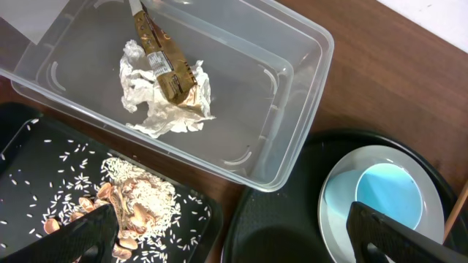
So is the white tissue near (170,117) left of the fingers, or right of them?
left
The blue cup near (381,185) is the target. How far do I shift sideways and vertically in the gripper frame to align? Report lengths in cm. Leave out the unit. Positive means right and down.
(17.6, 11.0)
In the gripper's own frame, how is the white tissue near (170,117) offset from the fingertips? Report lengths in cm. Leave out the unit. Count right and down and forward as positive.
(-7.1, 3.0, 17.2)
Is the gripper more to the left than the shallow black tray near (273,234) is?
Yes
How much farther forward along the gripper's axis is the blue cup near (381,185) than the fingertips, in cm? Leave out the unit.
15.5
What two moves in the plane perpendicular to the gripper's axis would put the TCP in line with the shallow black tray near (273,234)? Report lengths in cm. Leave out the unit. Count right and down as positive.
(5.1, 18.4)
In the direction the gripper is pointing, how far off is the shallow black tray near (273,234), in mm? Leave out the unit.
147
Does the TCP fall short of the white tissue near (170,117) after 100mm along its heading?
Yes
